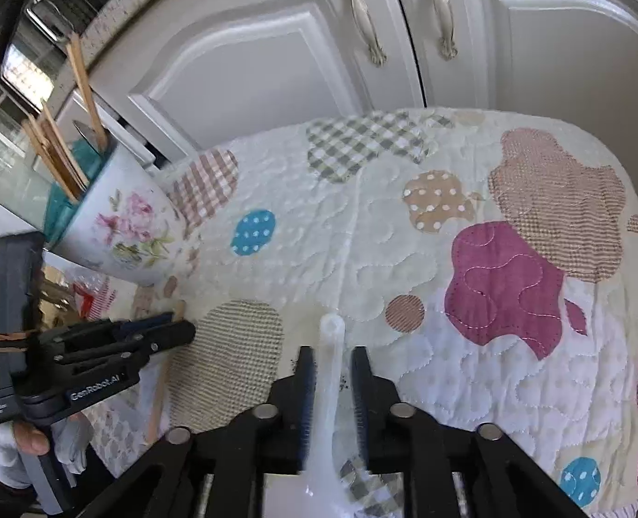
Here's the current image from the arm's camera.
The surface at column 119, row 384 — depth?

Approximately 114 millimeters.

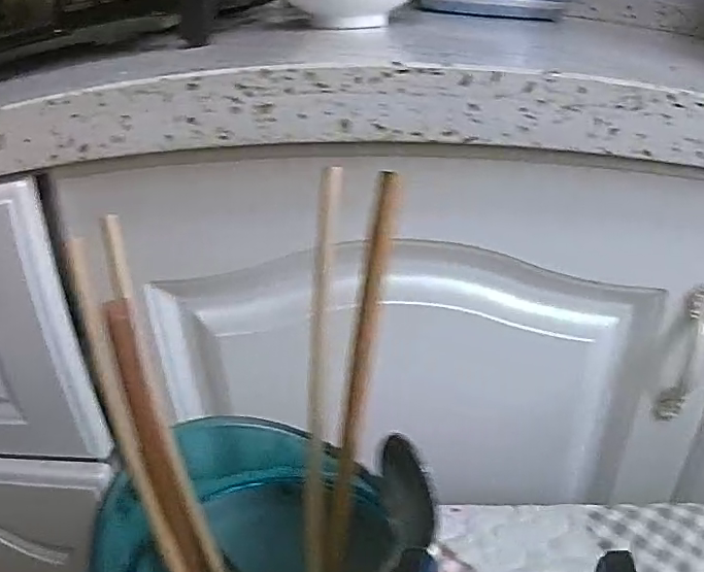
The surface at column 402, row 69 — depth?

Approximately 296 millimeters.

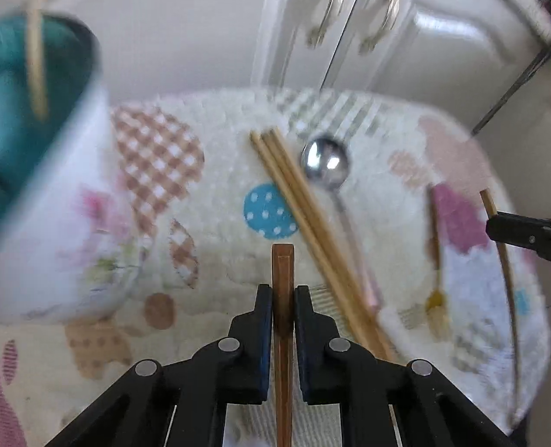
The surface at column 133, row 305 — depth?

Approximately 136 millimeters.

